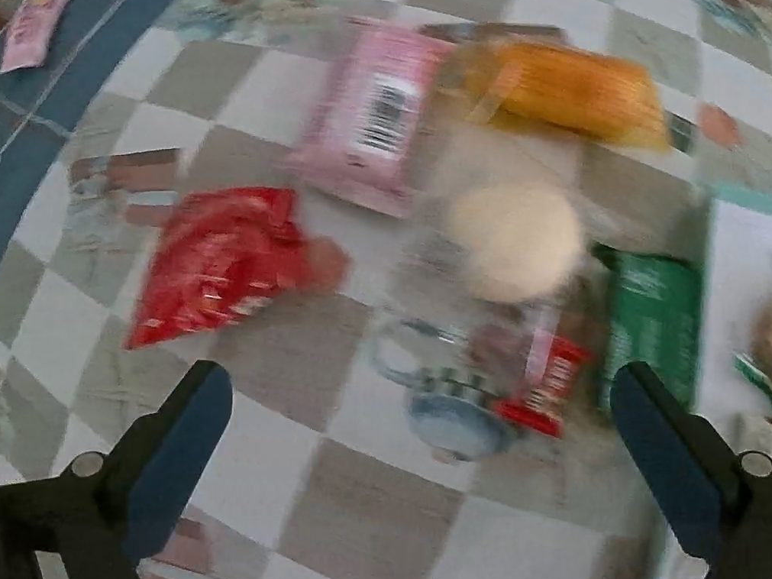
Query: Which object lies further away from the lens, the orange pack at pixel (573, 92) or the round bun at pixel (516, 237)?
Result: the orange pack
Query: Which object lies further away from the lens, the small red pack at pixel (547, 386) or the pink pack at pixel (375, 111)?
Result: the pink pack
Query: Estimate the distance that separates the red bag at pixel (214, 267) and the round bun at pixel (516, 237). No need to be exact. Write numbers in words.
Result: twelve centimetres
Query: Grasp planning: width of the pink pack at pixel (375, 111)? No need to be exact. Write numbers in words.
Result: five centimetres
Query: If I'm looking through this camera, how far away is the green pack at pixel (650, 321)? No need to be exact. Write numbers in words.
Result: seventeen centimetres
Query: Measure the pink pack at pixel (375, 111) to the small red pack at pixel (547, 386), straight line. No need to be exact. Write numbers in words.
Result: fourteen centimetres
